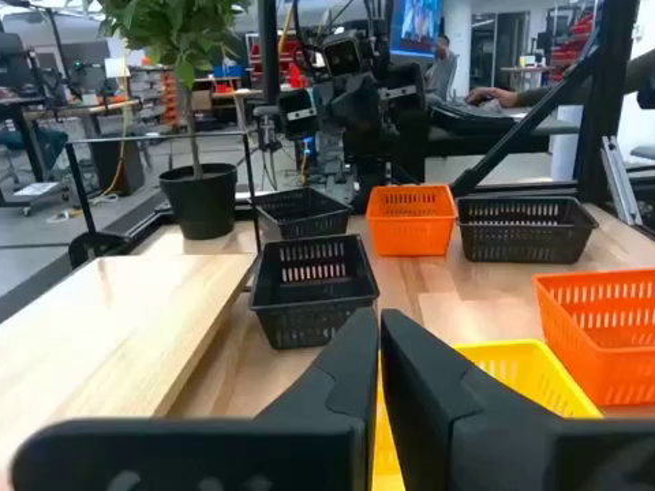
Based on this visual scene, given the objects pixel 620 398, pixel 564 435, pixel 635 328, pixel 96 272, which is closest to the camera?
pixel 564 435

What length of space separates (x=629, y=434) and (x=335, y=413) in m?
0.034

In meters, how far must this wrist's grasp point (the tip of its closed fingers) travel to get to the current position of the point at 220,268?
0.409

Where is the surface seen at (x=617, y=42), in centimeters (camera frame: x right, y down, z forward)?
(44.9, -31.4, 67.0)

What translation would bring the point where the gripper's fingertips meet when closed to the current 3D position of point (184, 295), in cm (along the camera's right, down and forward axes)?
(-15.7, 3.1, 34.3)

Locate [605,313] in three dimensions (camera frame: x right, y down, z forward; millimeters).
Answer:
(269, 65, 418)

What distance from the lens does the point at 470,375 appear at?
0.070 meters

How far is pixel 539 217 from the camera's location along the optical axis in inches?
24.54

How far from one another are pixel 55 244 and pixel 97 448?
2915mm

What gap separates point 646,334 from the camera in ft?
1.365

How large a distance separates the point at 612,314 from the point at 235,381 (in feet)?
1.216

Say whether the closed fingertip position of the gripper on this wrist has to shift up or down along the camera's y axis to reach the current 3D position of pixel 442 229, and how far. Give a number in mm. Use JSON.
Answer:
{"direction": "up", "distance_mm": 42}

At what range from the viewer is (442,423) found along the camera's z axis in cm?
6.0

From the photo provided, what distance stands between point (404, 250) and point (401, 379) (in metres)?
0.567

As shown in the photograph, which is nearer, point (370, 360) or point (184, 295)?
point (370, 360)

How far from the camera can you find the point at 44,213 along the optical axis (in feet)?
9.754

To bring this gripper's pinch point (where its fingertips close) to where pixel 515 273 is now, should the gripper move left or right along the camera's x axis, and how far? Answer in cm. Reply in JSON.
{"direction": "right", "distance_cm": 22.6}

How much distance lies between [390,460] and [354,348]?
8.68 inches

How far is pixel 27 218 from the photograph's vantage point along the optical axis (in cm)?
288.8

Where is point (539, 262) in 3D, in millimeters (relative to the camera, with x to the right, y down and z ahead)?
(287, 23, 589)

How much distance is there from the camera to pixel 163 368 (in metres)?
0.353

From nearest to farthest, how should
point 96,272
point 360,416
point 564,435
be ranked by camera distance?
point 564,435, point 360,416, point 96,272

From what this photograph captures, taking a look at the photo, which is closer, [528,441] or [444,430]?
[528,441]

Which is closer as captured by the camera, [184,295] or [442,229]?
[184,295]

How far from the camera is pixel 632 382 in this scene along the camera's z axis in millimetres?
324

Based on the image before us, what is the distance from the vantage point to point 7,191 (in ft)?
10.752
